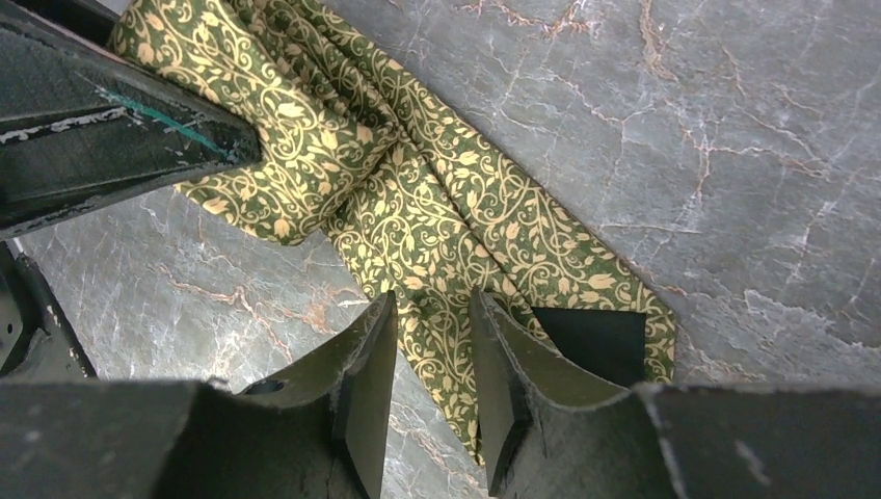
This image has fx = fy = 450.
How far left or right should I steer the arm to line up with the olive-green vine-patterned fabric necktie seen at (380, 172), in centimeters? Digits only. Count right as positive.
-2

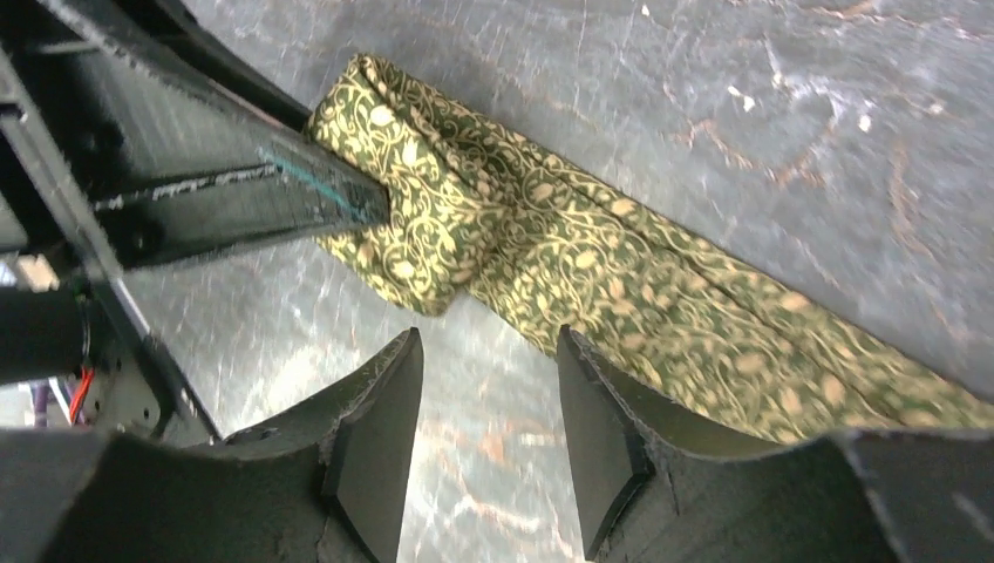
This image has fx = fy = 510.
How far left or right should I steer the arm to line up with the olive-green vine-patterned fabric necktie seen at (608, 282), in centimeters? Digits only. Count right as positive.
+4

